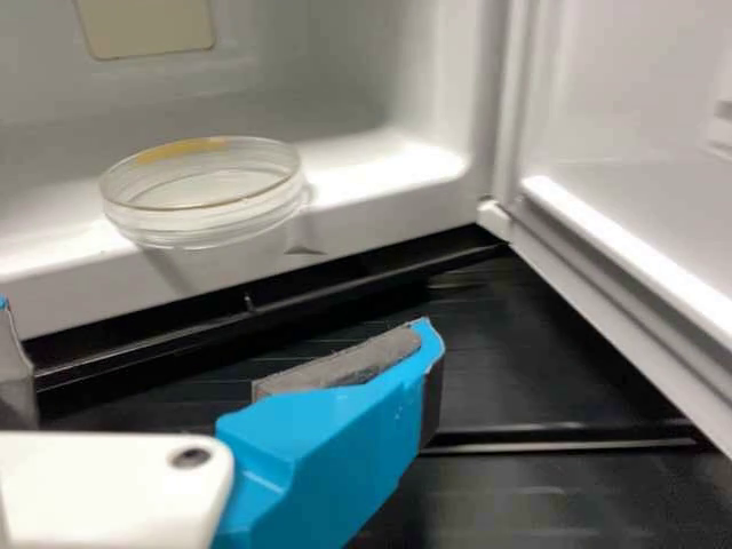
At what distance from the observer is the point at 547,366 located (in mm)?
284

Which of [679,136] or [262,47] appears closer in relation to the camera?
[679,136]

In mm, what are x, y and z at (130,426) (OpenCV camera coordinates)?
(-119, 80, 266)

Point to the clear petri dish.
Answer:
[204,189]

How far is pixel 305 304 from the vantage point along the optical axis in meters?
0.290

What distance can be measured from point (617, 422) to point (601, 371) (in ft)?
0.122

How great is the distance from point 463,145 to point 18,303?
0.793 ft

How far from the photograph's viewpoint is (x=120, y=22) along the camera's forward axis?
0.429 meters

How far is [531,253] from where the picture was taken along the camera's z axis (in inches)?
11.48

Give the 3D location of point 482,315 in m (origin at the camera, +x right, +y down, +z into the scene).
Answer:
(0.076, 0.028, 0.327)

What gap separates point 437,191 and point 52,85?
1.138ft

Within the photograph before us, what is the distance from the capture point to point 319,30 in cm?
46.5

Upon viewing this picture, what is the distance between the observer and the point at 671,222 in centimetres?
18.0

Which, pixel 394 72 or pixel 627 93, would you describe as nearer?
pixel 627 93

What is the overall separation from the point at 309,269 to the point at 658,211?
17.5 centimetres

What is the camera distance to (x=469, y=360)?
29.2 centimetres

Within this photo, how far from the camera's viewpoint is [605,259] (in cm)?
21.8

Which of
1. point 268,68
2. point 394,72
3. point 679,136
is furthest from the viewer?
point 268,68
